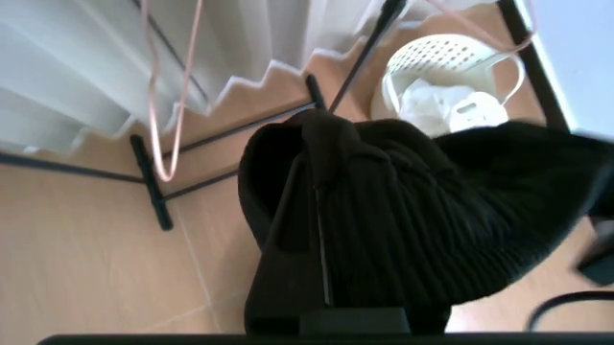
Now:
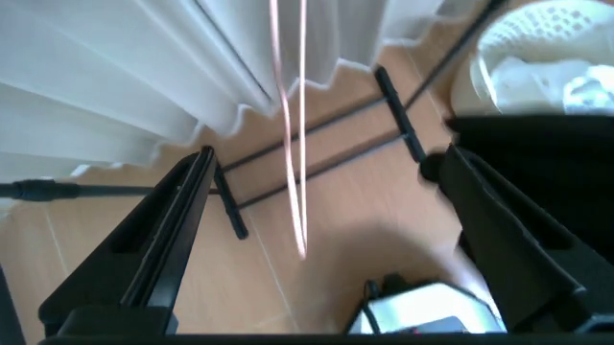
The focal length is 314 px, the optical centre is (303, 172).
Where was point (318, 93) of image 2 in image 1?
[252, 91]
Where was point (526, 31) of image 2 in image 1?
[430, 57]
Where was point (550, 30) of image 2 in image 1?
[447, 59]
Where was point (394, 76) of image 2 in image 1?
[323, 84]
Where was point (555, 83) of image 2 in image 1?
[448, 104]
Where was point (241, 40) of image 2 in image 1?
[170, 32]
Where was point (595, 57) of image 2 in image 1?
[477, 86]
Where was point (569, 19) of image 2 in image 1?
[460, 52]
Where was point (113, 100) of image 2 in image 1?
[30, 75]
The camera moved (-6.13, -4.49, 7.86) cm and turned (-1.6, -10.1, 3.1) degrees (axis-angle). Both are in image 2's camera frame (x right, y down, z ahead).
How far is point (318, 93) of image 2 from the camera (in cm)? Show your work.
Match in image 1: (252, 91)
Lens distortion: small
Without the rotation = (252, 91) rotated by (1.6, 10.1, -3.1) degrees = (303, 84)
Disparity in x = 303 − 318 = -15 px
Pixels from centre = 303 − 303 = 0 px
Depth = (focal length × move right − pixels from centre × move ahead) / disparity = (314 × (-6.13) − 0 × 7.86) / (-15) = (-1924.82 − 0) / (-15) = -1924.82 / (-15) = 128.3 cm
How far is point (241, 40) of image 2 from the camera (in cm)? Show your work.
Match in image 1: (170, 32)
Lens distortion: small
Without the rotation = (170, 32) rotated by (1.6, 10.1, -3.1) degrees = (223, 35)
Disparity in x = 223 − 241 = -18 px
Pixels from centre = 223 − 303 = -80 px
Depth = (focal length × move right − pixels from centre × move ahead) / disparity = (314 × (-6.13) − (-80) × 7.86) / (-18) = (-1924.82 − (-628.8)) / (-18) = -1296.02 / (-18) = 72.0 cm
